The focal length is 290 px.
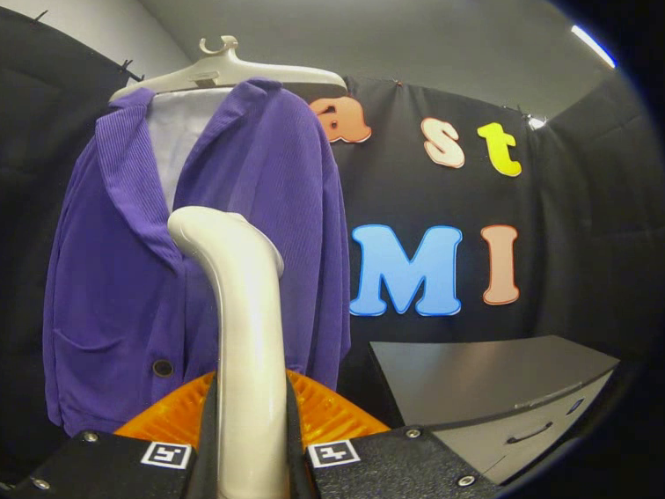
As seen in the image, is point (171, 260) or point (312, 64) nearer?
point (171, 260)

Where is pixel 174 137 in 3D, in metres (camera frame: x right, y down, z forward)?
(-0.188, -0.164, 0.295)

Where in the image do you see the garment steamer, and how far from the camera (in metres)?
(241, 305), 0.124 metres

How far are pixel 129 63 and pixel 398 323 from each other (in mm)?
1757

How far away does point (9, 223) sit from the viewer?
0.399m

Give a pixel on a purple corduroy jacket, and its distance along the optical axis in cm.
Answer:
[135,271], 24.6 cm

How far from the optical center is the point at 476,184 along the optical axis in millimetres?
909

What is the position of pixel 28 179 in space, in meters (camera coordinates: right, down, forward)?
(-0.847, -0.244, 0.454)

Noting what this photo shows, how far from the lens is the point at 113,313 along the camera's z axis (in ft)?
0.794

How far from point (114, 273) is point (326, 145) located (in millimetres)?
295

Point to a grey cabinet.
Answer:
[495, 385]

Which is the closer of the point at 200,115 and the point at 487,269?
the point at 200,115

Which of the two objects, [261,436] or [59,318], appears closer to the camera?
[261,436]

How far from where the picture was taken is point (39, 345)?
47.3 centimetres

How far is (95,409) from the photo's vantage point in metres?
0.210

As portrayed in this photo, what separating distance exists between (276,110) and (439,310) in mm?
767

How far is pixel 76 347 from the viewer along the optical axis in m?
0.227

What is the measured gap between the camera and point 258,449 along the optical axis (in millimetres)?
82

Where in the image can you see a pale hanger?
(222, 73)

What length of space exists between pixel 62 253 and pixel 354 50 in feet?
9.823

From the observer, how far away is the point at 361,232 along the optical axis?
86.9cm
